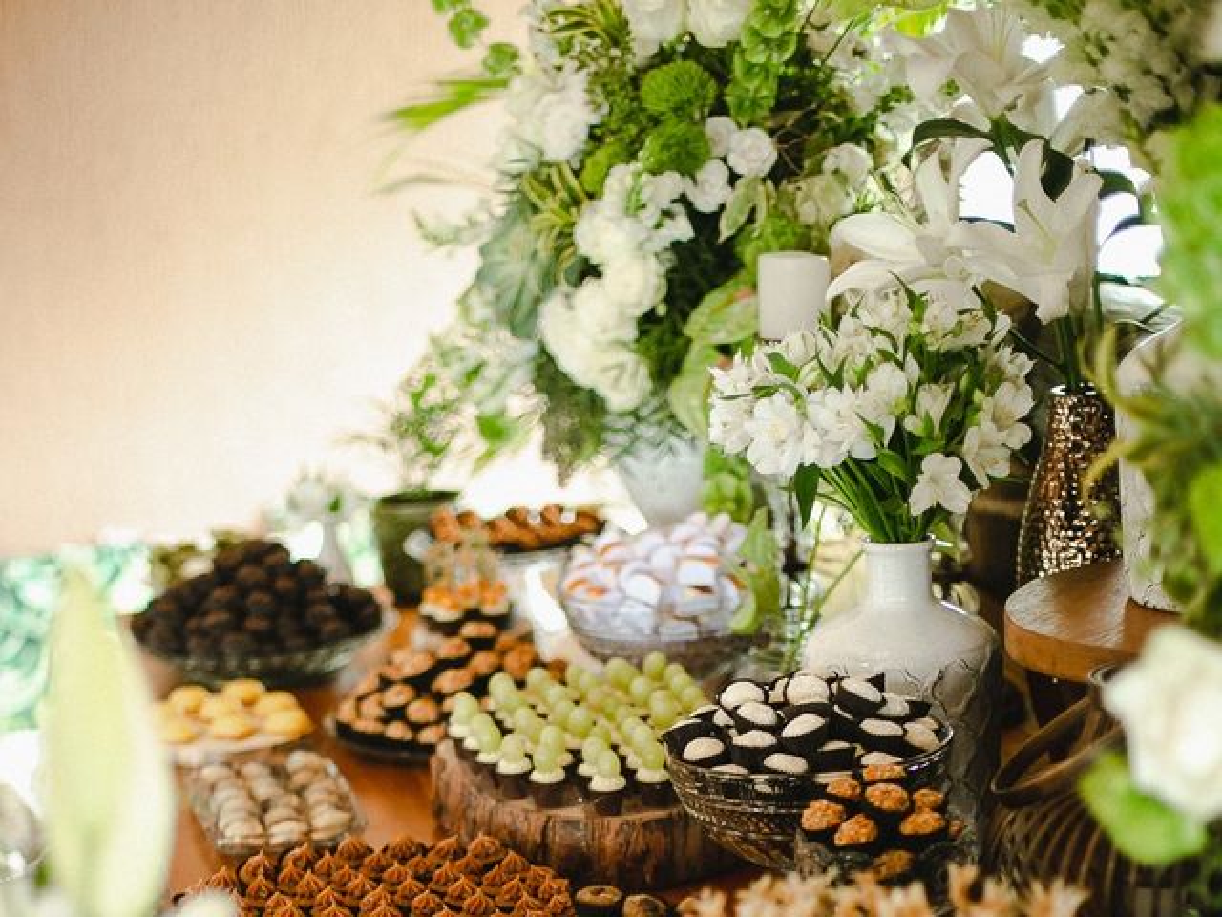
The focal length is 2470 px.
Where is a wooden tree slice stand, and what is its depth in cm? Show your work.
Pixel: (577, 833)
Edges: (436, 795), (737, 864)
Apparent size = sqrt((737 - 436)^2 + (864 - 795)^2) = 309 px
Real size ≈ 28.7 cm
Depth = focal length * real size / apparent size = 2470 * 28.7 / 309 = 229.4 cm
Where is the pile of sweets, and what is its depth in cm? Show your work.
Pixel: (806, 726)
Edges: (665, 734), (942, 723)
Apparent size = sqrt((942 - 665)^2 + (734 - 723)^2) = 277 px
Real size ≈ 22.8 cm
Depth = focal length * real size / apparent size = 2470 * 22.8 / 277 = 203.3 cm
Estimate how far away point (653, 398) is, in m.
3.050
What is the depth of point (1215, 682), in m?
1.255
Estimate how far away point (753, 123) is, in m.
2.935
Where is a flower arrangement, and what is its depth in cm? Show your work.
Pixel: (883, 405)
Edges: (711, 428), (1028, 390)
Apparent size = sqrt((1028 - 711)^2 + (428 - 390)^2) = 319 px
Real size ≈ 27.6 cm
Depth = focal length * real size / apparent size = 2470 * 27.6 / 319 = 213.7 cm
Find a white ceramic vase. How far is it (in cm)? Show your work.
Pixel: (923, 658)
Edges: (865, 545), (995, 768)
Apparent size = sqrt((995 - 865)^2 + (768 - 545)^2) = 258 px
Real size ≈ 22.9 cm
Depth = focal length * real size / apparent size = 2470 * 22.9 / 258 = 219.2 cm
